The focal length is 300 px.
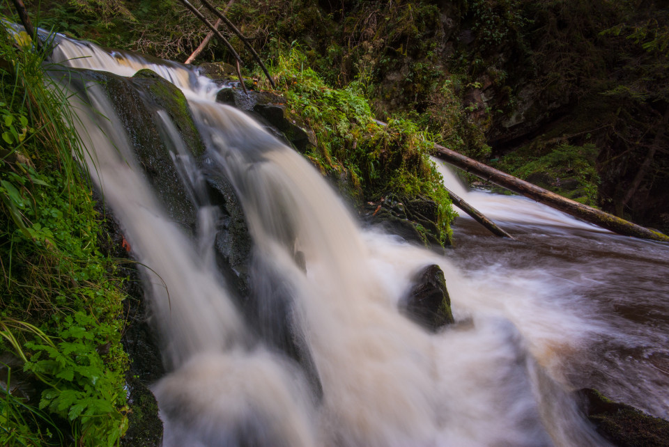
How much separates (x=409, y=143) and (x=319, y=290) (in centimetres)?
325

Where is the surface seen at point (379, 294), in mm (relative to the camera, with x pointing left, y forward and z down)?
(-524, 3486, 833)

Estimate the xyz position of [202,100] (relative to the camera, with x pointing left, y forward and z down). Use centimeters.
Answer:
(196, 443, -182)

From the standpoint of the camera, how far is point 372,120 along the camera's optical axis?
5.63m

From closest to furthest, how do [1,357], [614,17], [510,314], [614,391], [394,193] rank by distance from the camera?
1. [1,357]
2. [614,391]
3. [510,314]
4. [394,193]
5. [614,17]

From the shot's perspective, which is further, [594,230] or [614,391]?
[594,230]

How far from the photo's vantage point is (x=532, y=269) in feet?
13.6

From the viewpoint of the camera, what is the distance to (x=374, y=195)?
526 centimetres

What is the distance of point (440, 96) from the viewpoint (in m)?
8.45

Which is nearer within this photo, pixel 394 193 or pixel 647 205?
pixel 394 193

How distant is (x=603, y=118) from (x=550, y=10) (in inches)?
155

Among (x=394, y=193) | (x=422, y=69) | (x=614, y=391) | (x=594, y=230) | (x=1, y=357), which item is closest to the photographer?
(x=1, y=357)

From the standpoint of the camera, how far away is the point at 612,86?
9.62 m

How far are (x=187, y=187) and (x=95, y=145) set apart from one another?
0.76 meters

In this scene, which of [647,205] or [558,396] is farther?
[647,205]

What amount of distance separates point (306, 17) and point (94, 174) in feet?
27.3

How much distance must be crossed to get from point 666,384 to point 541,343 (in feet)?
2.57

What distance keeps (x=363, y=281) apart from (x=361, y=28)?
25.1 ft

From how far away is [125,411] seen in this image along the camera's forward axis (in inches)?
58.1

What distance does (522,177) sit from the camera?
9.50m

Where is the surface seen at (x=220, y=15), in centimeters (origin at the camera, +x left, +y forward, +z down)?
(87, 227, -158)

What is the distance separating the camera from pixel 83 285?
1.51m

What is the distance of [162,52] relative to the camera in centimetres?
846
